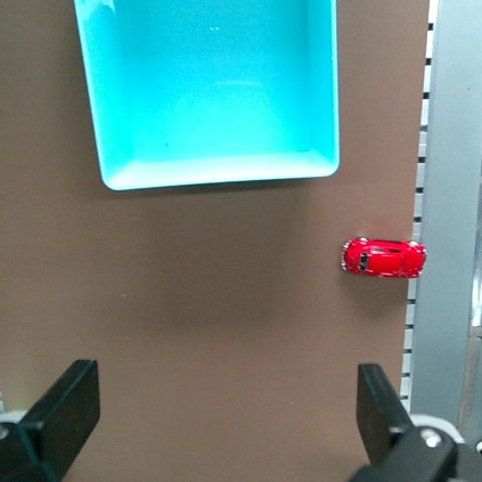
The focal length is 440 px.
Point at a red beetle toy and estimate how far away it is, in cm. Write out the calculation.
Position in the image: (366, 256)
Opposite edges: (342, 255), (424, 261)
Apparent span = sqrt((424 - 342)^2 + (261 - 255)^2) = 82 px
Physical span: about 10.6 cm
Distance from the camera = focal length * physical span / apparent span = 440 * 10.6 / 82 = 56.9 cm
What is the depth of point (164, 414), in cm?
64.9
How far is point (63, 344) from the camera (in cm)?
60.8
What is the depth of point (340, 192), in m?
0.57
